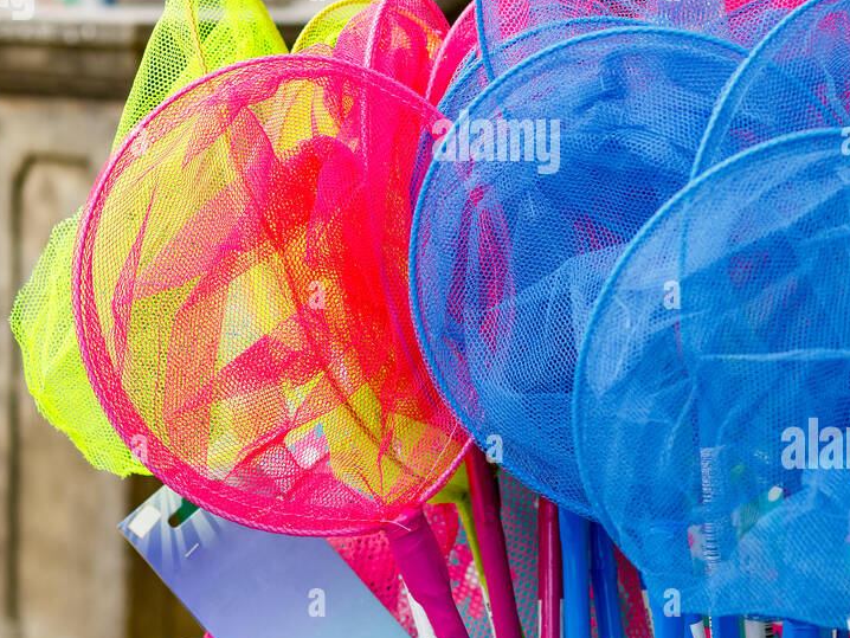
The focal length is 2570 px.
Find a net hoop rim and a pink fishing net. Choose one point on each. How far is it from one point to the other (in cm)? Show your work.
Net hoop rim: pixel (100, 343), depth ≈ 108.9 cm
Pink fishing net: pixel (269, 296), depth ≈ 110.8 cm
Gap in the image plane ≈ 7.3 cm
Depth gap = 110.8 − 108.9 = 1.9 cm
Straight-line distance = √(gap in the image plane² + depth gap²) = √(7.3² + 1.9²) = 7.5 cm
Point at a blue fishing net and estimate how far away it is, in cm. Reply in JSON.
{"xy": [815, 390], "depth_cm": 100.1}
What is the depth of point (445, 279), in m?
1.068
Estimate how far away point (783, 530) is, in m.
1.006
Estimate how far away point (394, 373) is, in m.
1.129
